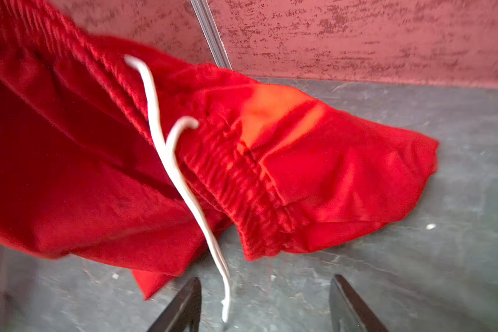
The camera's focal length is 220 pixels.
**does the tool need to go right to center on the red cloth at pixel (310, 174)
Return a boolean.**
True

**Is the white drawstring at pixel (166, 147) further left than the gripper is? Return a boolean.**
True

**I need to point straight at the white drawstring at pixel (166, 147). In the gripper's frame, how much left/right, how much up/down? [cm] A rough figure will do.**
6 centimetres left; 4 centimetres up.

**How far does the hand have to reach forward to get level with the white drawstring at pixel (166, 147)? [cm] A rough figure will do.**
Around 6 centimetres.

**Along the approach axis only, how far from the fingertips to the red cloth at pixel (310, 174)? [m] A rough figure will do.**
Around 0.09 metres.

